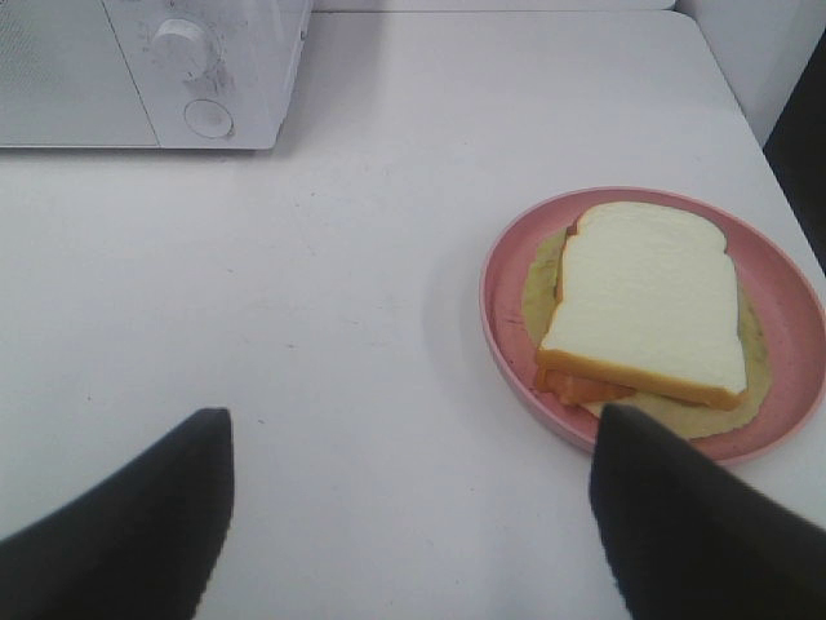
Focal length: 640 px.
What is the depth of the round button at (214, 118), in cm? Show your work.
Physical size ≈ 3.6 cm
Edges: (185, 118), (231, 118)
Apparent size = 231 − 185 = 46 px
Depth = focal length × physical size ÷ apparent size = 640 × 3.6 ÷ 46 = 50.1 cm
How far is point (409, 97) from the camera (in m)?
0.600
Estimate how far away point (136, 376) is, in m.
0.409
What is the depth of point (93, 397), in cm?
40.0
